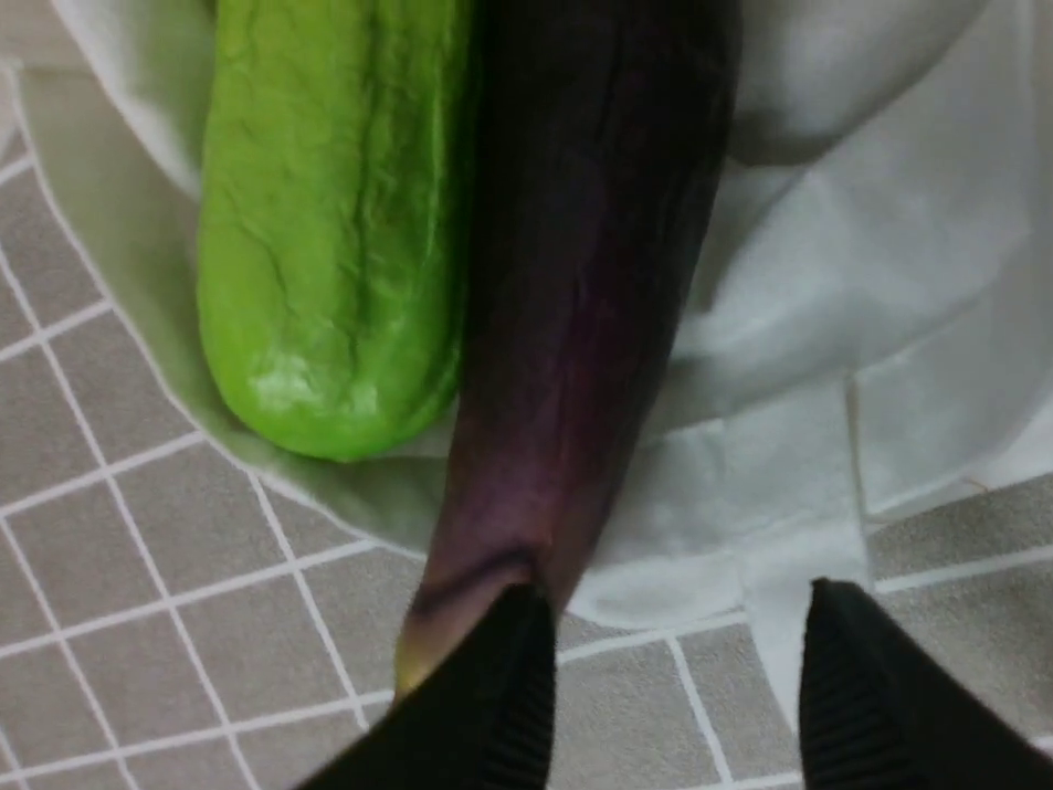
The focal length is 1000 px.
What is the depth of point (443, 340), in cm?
15.7
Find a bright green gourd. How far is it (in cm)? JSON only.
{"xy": [330, 221], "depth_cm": 15.0}
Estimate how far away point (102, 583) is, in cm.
27.0
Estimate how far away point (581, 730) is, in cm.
23.3
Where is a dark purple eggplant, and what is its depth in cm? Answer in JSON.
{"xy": [597, 275], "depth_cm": 15.2}
